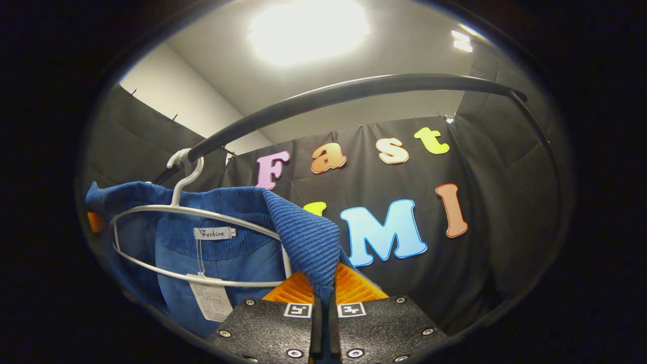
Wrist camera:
How far does the spot at (402, 143) lie from the point of view of this shot?
86.9 cm
How far does the curved rail @ (353, 94) lie from the point of view of this shot?
9.7 cm
How far does the spot at (330, 217) lie from the point of view of this shot?
73.6 cm
How far does the spot at (248, 162) lie from the point of view of this shot?
113.0 cm
How far does the spot at (419, 199) lie from the point of view of this shot?
64.7 cm
How far does the spot at (328, 115) lie from the point of view of this shot?
209.4 cm
The spot at (212, 99) or the spot at (297, 302), farther from camera?
the spot at (212, 99)
dist the curved rail @ (353, 94) to the spot at (297, 302)?
15.9 cm
